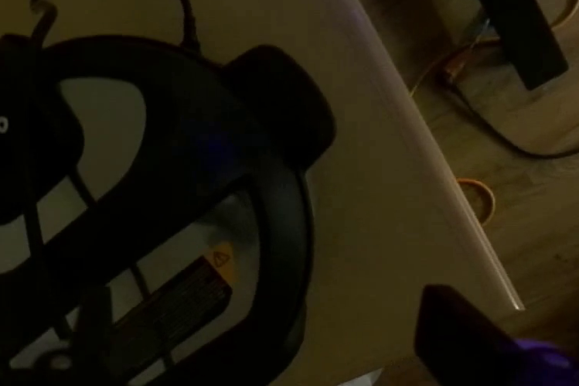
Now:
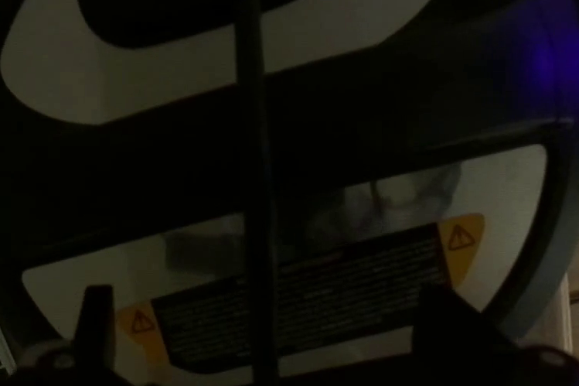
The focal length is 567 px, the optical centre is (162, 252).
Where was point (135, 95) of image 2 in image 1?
[20, 247]
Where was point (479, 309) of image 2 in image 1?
[251, 293]
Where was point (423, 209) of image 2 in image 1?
[191, 251]
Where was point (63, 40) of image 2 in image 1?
out of view
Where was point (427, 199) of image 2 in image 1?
[191, 244]
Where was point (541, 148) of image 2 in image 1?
[238, 192]
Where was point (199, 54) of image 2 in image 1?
[41, 213]
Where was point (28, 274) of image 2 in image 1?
[12, 363]
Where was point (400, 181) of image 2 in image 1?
[171, 242]
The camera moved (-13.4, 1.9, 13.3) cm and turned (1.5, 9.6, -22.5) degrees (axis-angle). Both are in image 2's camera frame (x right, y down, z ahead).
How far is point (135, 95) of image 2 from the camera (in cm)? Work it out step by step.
Match in image 1: (20, 247)
Lens distortion: small
Without the rotation = (20, 247) rotated by (-1.5, -9.6, 22.5) degrees = (-73, 185)
Parallax in x = -73 − 135 = -208 px
Pixels from centre = -73 − 162 = -235 px
Depth = (focal length × move right − pixels from centre × move ahead) ÷ parallax = (567 × (-13.4) − (-235) × 13.3) ÷ (-208) = (-7597.8 − (-3125.5)) ÷ (-208) = -4472.3 ÷ (-208) = 21.5 cm
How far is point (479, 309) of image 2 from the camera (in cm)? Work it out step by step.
Match in image 1: (251, 293)
Lens distortion: small
Without the rotation = (251, 293) rotated by (-1.5, -9.6, 22.5) degrees = (133, 320)
Parallax in x = 133 − 479 = -346 px
Pixels from centre = 133 − 162 = -29 px
Depth = (focal length × move right − pixels from centre × move ahead) ÷ parallax = (567 × (-13.4) − (-29) × 13.3) ÷ (-346) = (-7597.8 − (-385.7)) ÷ (-346) = -7212.1 ÷ (-346) = 20.8 cm
